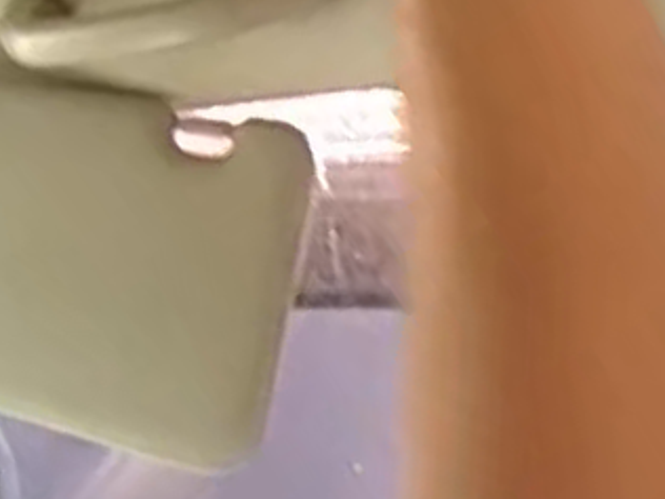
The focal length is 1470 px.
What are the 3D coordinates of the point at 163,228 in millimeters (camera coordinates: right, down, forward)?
(-78, -10, 674)

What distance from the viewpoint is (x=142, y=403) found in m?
0.675

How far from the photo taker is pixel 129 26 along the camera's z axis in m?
0.613

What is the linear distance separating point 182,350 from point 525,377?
0.413 metres

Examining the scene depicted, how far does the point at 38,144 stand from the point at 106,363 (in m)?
0.108

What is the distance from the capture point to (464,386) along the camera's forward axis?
272mm

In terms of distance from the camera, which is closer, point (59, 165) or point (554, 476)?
point (554, 476)

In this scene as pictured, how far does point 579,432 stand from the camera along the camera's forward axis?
26.9 cm

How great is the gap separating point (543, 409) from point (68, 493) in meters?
1.174

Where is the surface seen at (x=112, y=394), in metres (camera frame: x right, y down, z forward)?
(-0.102, 0.068, 0.678)

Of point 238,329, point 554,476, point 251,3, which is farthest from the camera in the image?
point 238,329

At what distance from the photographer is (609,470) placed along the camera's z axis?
0.878 feet

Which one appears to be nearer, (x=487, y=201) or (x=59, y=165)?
(x=487, y=201)

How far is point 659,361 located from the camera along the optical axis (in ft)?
0.914

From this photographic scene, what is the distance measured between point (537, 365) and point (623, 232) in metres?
0.033

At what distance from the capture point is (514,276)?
0.280 m

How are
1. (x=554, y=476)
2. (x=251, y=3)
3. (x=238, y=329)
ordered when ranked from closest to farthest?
(x=554, y=476) < (x=251, y=3) < (x=238, y=329)

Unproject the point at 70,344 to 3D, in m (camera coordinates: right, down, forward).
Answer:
(-0.123, 0.045, 0.685)

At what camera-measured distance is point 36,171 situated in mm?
687

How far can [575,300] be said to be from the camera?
27.9 centimetres

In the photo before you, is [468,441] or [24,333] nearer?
[468,441]

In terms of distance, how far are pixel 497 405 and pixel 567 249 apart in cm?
3.4

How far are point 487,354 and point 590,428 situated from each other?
2.2cm
